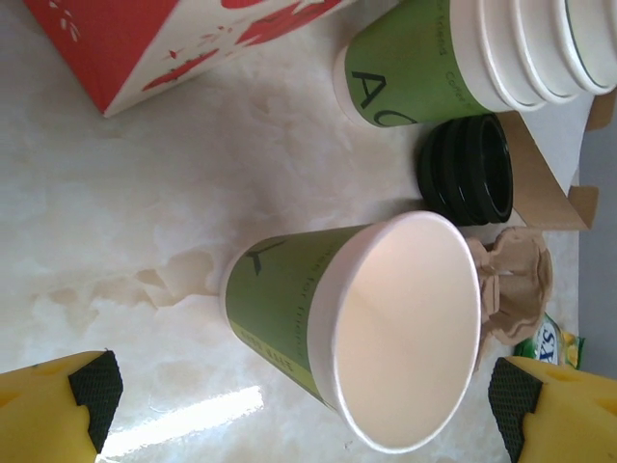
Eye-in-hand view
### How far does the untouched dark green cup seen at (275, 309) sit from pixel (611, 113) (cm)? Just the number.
52.1

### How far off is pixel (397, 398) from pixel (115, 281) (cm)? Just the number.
13.8

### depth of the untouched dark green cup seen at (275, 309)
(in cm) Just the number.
14.9

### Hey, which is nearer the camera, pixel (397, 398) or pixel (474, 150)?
pixel (397, 398)

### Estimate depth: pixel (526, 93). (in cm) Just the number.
17.8

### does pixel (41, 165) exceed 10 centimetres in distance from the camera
yep

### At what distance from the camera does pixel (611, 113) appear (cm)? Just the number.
45.3

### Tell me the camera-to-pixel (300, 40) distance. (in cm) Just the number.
24.0

